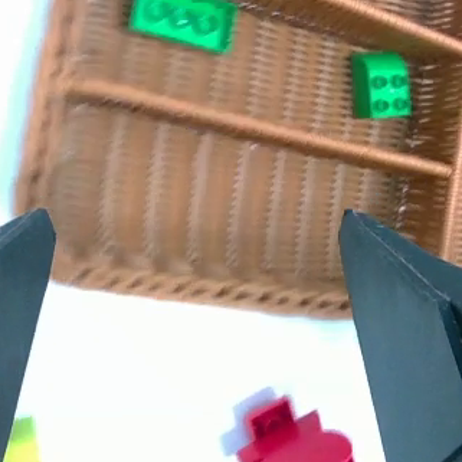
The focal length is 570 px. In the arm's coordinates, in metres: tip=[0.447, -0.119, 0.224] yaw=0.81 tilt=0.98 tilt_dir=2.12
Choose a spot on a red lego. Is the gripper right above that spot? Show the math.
Red lego: pixel (292, 458)
Spot straight below the gripper: (86, 203)
Offset right in the image ≈ 0.116 m
Offset up in the image ≈ -0.154 m
Image right, in the arm's axes = (cos(yaw), sin(yaw)) = (cos(0.81), sin(0.81)) = (0.689, 0.724)
Image up, in the arm's axes = (-sin(yaw), cos(yaw)) = (-0.724, 0.689)
Move = offset right * image right + offset up * image up = 0.116 * (0.689, 0.724) + (-0.154) * (-0.724, 0.689) = (0.191, -0.022) m
New position = tip + move = (0.447, -0.119) + (0.191, -0.022) = (0.638, -0.141) m
Length of the move = sqrt(0.191^2 + (-0.022)^2) = 0.192 m
Lined up (within 0.02 m)? 0.192 >= 0.02, so no
